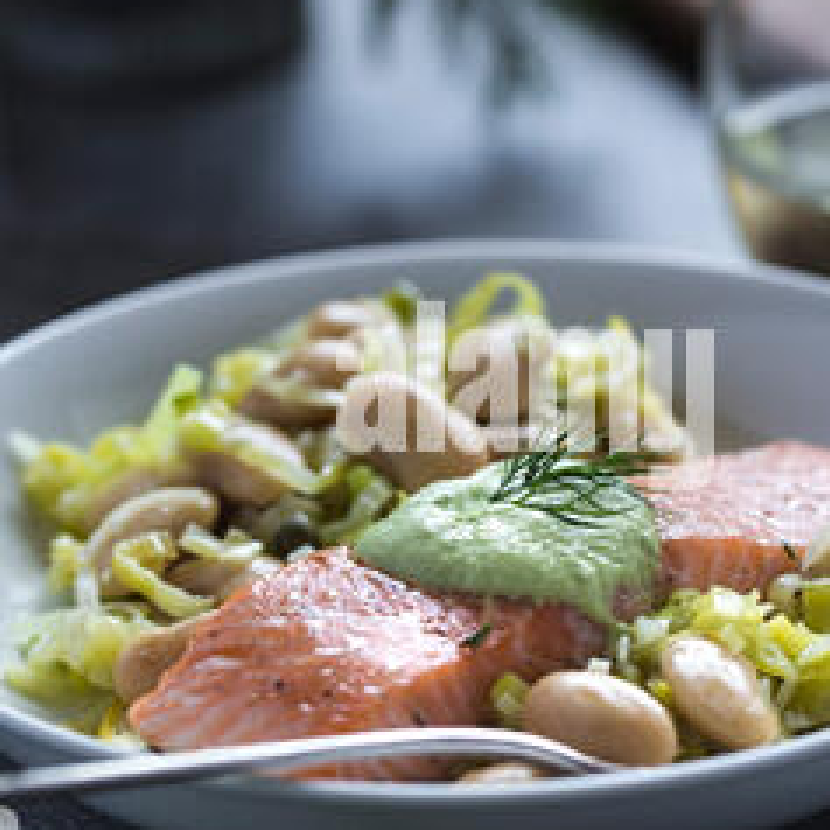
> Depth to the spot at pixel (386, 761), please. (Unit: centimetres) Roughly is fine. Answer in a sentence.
The distance between the lens and the spot at pixel (386, 761) is 64 centimetres.
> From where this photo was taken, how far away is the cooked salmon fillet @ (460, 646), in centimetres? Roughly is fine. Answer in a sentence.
The cooked salmon fillet @ (460, 646) lies at roughly 67 centimetres from the camera.
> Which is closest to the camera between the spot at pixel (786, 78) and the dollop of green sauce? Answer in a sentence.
Between the spot at pixel (786, 78) and the dollop of green sauce, the one closer to the camera is the dollop of green sauce.
